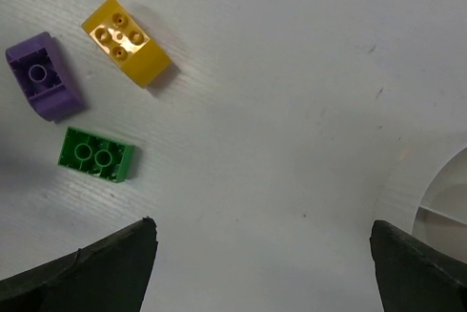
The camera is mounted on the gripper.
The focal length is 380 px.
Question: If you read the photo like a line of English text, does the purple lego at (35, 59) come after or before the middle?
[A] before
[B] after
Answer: A

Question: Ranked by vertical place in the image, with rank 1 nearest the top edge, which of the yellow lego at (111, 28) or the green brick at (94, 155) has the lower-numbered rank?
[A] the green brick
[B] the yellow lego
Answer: B

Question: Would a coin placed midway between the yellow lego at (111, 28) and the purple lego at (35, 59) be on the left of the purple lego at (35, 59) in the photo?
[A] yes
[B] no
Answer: B

